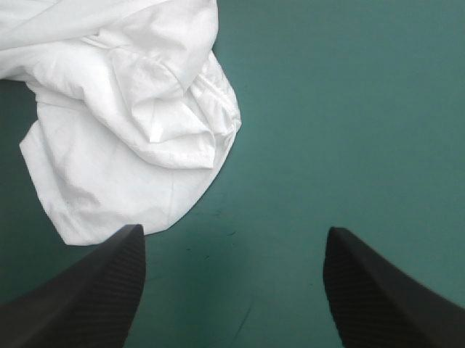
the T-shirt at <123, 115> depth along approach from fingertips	9 inches.
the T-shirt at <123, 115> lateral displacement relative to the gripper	4 inches left.
